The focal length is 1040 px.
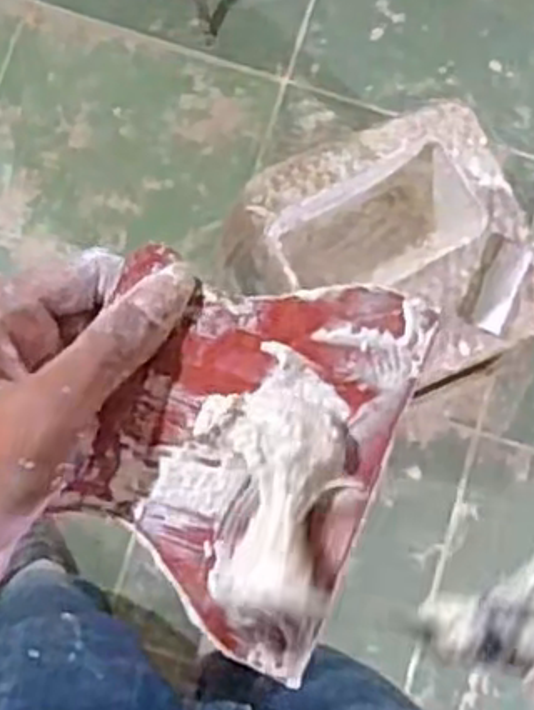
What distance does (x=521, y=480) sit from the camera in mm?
1479

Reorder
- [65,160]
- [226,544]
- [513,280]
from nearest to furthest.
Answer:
[226,544] < [513,280] < [65,160]

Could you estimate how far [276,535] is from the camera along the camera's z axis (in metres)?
0.319

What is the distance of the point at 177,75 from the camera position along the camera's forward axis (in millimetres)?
1462

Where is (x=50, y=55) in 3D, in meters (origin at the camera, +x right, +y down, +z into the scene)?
(-0.313, -0.433, 1.455)

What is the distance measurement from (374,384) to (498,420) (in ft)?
3.889

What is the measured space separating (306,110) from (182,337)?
3.965 feet

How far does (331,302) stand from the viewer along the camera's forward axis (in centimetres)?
34.3

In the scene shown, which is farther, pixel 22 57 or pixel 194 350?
pixel 22 57

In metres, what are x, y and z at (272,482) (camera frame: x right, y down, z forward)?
(0.002, 0.038, 0.323)

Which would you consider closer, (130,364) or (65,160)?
(130,364)

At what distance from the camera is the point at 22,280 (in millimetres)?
343

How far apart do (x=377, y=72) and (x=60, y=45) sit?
46.9cm

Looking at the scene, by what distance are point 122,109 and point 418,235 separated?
0.545 metres

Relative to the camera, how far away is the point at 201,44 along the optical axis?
147.0 centimetres

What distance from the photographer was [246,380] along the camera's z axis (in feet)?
1.123

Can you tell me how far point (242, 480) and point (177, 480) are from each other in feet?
0.068

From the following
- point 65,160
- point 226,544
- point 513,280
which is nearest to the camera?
point 226,544

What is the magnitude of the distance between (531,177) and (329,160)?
500 millimetres

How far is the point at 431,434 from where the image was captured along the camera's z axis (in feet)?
4.794

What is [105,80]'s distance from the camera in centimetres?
145.5

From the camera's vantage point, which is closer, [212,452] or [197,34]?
[212,452]

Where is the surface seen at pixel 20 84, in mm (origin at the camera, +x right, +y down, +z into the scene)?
(-356, -391, 1454)
